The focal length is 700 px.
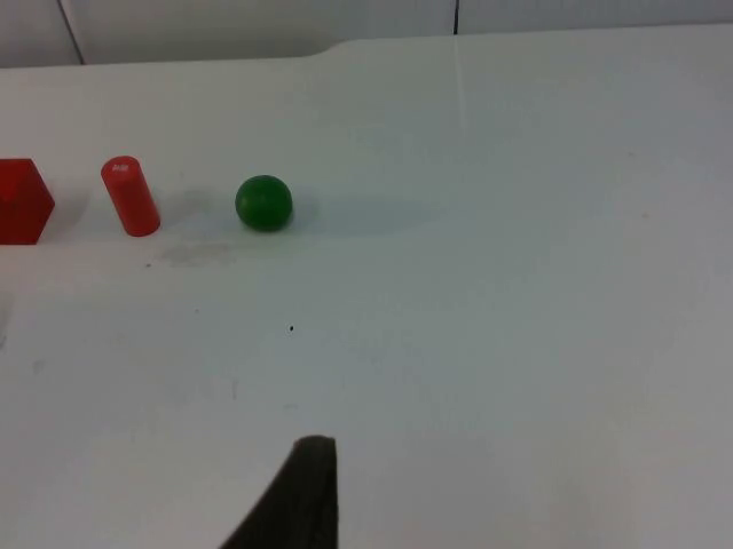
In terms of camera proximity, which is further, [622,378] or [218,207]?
[218,207]

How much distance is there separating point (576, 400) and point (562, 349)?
0.04m

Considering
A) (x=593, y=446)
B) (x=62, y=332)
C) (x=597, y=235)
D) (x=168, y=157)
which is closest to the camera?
(x=593, y=446)

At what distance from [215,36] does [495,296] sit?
1.408 ft

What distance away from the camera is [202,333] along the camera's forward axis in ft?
1.60

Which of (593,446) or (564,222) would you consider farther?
(564,222)

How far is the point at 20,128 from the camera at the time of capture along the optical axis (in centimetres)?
65.1

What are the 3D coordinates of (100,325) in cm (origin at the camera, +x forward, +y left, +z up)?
(49.8, 18.8, -2.2)

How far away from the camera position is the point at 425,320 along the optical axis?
48.9cm

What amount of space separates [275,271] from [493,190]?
192 millimetres

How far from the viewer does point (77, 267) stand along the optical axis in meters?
0.54

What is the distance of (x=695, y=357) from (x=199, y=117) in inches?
18.35

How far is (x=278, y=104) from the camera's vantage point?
0.66m

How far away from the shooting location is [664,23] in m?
0.75

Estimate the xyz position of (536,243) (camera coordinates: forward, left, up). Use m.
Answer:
(0.533, -0.131, 0.039)

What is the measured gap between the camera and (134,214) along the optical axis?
0.54m

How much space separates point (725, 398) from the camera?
44.0 cm

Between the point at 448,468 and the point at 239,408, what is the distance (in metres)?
0.14

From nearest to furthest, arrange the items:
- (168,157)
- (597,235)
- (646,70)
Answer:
(597,235), (168,157), (646,70)

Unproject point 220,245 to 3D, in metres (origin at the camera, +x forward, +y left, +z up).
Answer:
(0.544, 0.113, 0.038)

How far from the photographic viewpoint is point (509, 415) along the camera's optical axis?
1.436 feet

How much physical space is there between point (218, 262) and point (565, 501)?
0.979 ft

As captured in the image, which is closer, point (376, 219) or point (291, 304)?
point (291, 304)
